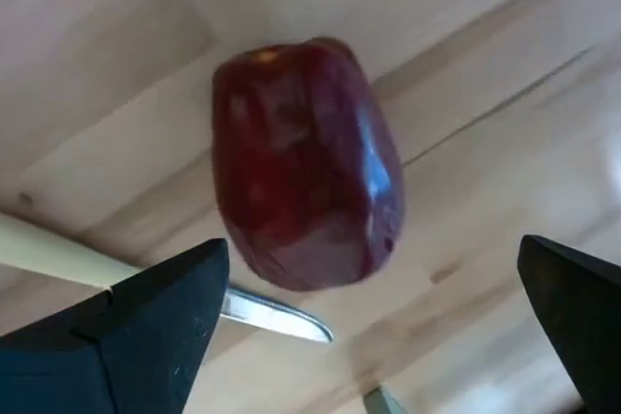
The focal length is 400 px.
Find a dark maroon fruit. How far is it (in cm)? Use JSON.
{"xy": [306, 161], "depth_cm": 11.2}
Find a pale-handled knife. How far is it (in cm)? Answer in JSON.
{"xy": [30, 248], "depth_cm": 15.0}
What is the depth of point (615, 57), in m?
0.196
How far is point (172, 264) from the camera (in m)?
0.089
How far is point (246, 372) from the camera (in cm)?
22.8
